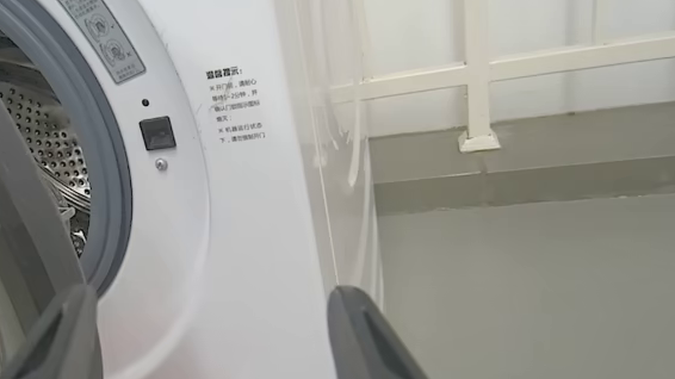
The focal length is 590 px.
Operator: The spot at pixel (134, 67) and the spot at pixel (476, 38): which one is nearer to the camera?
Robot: Should be the spot at pixel (134, 67).
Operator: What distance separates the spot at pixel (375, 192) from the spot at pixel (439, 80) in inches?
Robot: Close to 8.4 in.
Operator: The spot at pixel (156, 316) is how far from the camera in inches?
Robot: Roughly 16.6 in.
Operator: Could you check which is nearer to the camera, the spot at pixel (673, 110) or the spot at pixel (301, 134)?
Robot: the spot at pixel (301, 134)
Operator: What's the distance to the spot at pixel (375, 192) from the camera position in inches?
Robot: About 40.7 in.
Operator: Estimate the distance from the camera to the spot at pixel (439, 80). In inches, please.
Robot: Depth: 41.2 in.
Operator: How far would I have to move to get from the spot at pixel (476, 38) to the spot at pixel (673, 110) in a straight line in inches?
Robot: approx 15.0 in
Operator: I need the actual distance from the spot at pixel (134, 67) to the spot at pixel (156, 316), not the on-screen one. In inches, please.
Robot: I get 7.5 in.
